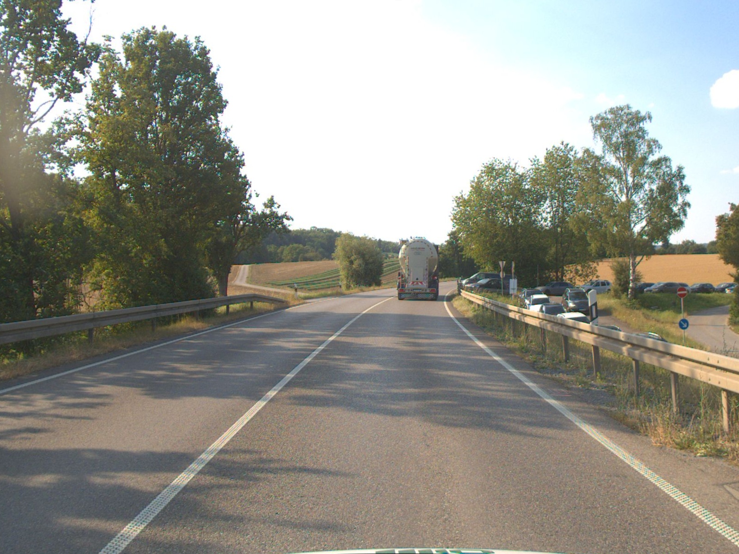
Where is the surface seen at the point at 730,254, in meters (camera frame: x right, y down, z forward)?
(26.84, -1.57, 54.46)

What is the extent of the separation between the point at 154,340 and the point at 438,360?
25.0 ft

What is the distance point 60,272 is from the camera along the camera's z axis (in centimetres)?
1956

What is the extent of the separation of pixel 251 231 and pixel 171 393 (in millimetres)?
50486

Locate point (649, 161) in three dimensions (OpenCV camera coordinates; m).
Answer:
(22.08, -8.66, 58.10)

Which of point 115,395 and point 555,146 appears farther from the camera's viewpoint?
point 555,146

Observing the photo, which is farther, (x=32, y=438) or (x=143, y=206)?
(x=143, y=206)

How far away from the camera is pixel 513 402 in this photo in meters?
8.92

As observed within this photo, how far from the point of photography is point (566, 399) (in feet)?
30.5

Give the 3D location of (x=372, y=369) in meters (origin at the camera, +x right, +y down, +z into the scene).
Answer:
(0.06, 1.43, 12.11)

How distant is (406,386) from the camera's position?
33.2 ft

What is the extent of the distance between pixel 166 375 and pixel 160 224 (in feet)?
50.9

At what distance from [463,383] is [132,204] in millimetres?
23413

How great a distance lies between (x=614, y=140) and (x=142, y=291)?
4445 centimetres

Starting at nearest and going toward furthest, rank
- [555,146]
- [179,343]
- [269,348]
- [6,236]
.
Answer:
[269,348] → [179,343] → [6,236] → [555,146]

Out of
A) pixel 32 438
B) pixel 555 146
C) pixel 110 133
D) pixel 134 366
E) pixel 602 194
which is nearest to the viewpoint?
pixel 32 438

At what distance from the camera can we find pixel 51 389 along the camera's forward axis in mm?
10093

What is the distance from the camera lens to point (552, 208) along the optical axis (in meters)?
78.4

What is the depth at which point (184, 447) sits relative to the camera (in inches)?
260

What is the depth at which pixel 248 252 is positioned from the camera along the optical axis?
212ft

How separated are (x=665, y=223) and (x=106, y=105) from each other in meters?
45.3

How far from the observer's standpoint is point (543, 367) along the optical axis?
1259 centimetres

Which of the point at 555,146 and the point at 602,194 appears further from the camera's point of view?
the point at 555,146
